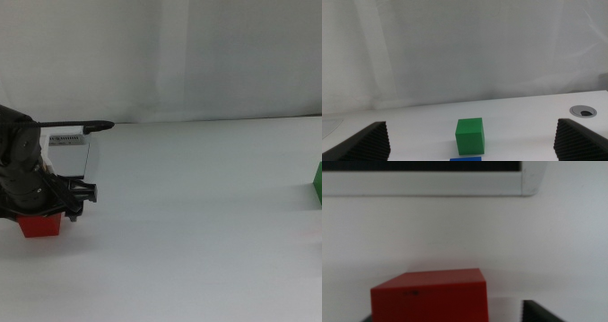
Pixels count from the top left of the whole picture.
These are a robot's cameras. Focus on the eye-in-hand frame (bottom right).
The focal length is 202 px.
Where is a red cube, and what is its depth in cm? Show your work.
Pixel: (430, 296)
Endpoints: (370, 295), (486, 295)
Size in pixels = 486 - 370 = 116 px
Actual size ~ 5.8 cm
Depth = focal length * actual size / size in pixels = 202 * 5.8 / 116 = 10.1 cm
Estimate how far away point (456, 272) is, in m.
0.137
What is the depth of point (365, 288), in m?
0.159
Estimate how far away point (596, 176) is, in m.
0.140
